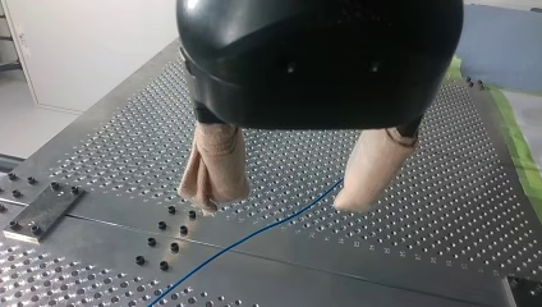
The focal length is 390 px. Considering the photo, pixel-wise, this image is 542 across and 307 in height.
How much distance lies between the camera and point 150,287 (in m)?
0.439

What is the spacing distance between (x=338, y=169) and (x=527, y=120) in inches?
19.88

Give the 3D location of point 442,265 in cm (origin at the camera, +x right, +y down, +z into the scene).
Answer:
(21.5, 12.8, 50.2)

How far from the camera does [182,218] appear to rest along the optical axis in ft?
1.729

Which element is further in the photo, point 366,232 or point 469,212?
point 469,212

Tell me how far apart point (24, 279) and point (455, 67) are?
41.57 inches

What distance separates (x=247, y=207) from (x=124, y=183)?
0.186 m

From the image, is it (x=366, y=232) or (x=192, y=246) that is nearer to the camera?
(x=192, y=246)

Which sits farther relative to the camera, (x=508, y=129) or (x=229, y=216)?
(x=508, y=129)

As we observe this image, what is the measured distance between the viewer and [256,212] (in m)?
0.547

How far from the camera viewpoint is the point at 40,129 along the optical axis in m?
1.800

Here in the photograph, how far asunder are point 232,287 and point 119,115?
1.414ft

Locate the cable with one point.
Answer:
(256,233)

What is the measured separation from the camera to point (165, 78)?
862 mm

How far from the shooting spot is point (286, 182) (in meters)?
0.611

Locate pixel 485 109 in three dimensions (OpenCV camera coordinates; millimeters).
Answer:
(476, -128, 886)

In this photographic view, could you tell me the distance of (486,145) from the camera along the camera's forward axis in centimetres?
75.7

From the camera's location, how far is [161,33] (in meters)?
1.573
